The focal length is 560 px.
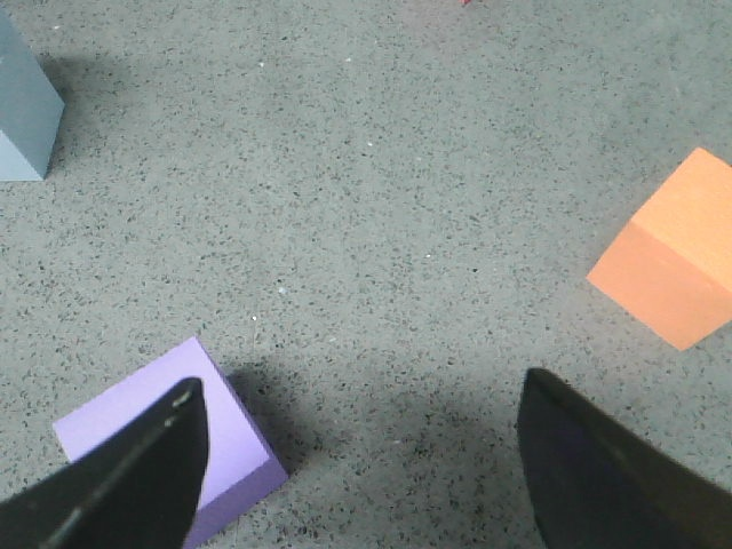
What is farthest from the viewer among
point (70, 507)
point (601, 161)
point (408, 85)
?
point (408, 85)

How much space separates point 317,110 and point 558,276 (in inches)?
7.16

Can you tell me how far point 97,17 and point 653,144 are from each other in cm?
38.6

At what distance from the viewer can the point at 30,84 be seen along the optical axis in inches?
12.91

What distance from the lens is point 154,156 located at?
348 millimetres

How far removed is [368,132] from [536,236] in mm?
122

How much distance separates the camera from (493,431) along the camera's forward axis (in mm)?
274

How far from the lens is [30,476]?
0.264m

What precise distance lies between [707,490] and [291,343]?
0.771 ft

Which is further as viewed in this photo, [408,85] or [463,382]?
[408,85]

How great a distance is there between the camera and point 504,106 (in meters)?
0.368

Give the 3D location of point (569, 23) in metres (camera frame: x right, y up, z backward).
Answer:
(0.147, 0.169, -0.404)

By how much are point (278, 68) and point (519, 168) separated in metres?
0.174

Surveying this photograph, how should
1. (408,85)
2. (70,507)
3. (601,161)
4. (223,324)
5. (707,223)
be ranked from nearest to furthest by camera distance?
(70,507), (707,223), (223,324), (601,161), (408,85)

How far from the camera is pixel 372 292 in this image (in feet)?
1.009

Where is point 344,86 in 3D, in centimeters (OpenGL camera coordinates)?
(-1.2, 11.6, -37.5)

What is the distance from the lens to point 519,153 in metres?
0.351

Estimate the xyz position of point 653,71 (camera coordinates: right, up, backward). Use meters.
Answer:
(0.196, 0.128, -0.383)

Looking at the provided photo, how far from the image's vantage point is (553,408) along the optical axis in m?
0.099

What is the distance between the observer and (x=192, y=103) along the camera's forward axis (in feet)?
1.205

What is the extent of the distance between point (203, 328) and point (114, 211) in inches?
3.72

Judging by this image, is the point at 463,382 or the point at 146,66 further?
the point at 146,66

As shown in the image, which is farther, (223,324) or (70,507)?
(223,324)
